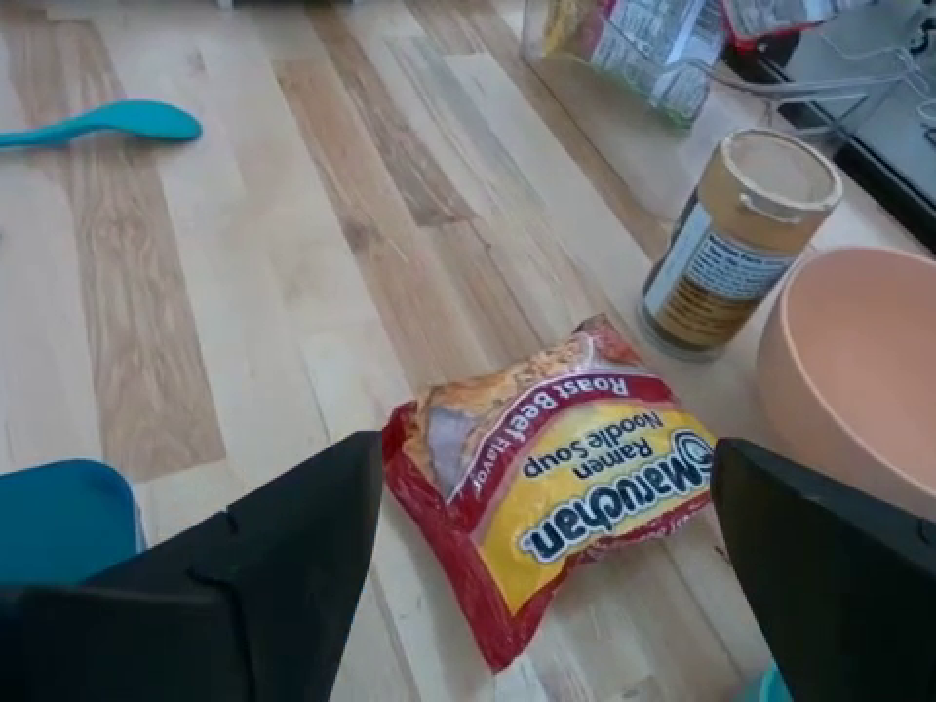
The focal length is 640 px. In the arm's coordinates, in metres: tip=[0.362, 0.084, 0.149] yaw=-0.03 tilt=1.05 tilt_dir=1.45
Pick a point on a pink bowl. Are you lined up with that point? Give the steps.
Pink bowl: at (923, 390)
Spot straight below the gripper: (451, 675)
Gap right in the picture ≈ 0.244 m
Gap up in the picture ≈ 0.140 m
Picture right, in the arm's axes = (cos(yaw), sin(yaw)) = (cos(-0.03), sin(-0.03)) = (1.000, -0.030)
Picture up, in the arm's axes = (-sin(yaw), cos(yaw)) = (0.030, 1.000)
Move = gap right × picture right + gap up × picture up = 0.244 × (1.000, -0.030) + 0.140 × (0.030, 1.000) = (0.248, 0.133) m
New position = tip + move = (0.362, 0.084) + (0.248, 0.133) = (0.610, 0.217) m
Distance to move = √(0.248² + 0.133²) = 0.281 m
Lined up (within 0.02 m)? 0.281 ≥ 0.02, so no
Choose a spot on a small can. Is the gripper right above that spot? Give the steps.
Small can: at (728, 238)
Spot straight below the gripper: (451, 675)
Gap right in the picture ≈ 0.110 m
Gap up in the picture ≈ 0.166 m
Picture right, in the arm's axes = (cos(yaw), sin(yaw)) = (cos(-0.03), sin(-0.03)) = (1.000, -0.030)
Picture up, in the arm's axes = (-sin(yaw), cos(yaw)) = (0.030, 1.000)
Move = gap right × picture right + gap up × picture up = 0.110 × (1.000, -0.030) + 0.166 × (0.030, 1.000) = (0.115, 0.163) m
New position = tip + move = (0.362, 0.084) + (0.115, 0.163) = (0.477, 0.247) m
Distance to move = √(0.115² + 0.163²) = 0.199 m
Lined up (within 0.02 m)? 0.199 ≥ 0.02, so no
